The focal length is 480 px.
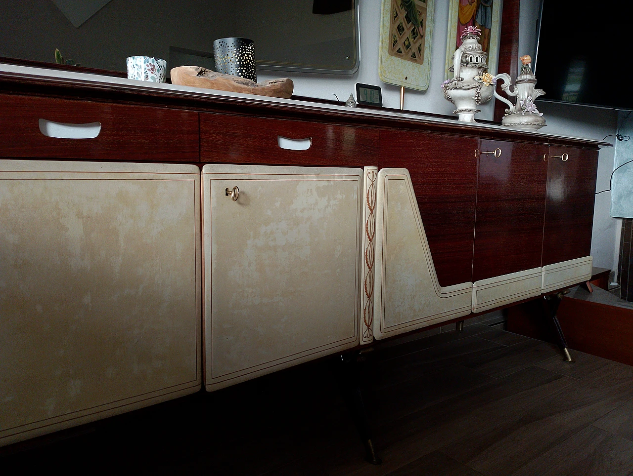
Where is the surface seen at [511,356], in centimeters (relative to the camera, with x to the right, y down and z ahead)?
(77, 47, 189)

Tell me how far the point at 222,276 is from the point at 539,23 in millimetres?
2057

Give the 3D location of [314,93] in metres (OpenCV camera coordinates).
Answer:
(-0.01, -0.47, 1.55)

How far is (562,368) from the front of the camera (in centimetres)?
177

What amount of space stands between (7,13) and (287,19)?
0.72 metres

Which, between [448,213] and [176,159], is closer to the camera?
[176,159]

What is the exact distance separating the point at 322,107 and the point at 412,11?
102 centimetres

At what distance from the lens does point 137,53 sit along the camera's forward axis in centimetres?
114

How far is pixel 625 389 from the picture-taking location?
5.23ft

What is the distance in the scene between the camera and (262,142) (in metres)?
0.90

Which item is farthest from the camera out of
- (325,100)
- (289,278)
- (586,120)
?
(586,120)

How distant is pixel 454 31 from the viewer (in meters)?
1.92

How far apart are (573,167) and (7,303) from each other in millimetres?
1690

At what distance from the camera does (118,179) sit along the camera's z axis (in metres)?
0.74

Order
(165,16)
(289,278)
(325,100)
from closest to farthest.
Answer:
(289,278) < (165,16) < (325,100)

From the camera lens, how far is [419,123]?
1.16 meters

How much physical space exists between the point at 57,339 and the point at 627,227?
3216mm

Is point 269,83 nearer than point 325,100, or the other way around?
point 269,83

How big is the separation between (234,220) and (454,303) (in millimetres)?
725

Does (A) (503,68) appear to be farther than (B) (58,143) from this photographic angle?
Yes

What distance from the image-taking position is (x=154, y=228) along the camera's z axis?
30.6 inches

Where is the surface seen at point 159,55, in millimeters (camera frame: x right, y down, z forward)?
(-382, -446, 1171)

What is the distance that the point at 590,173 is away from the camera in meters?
1.76
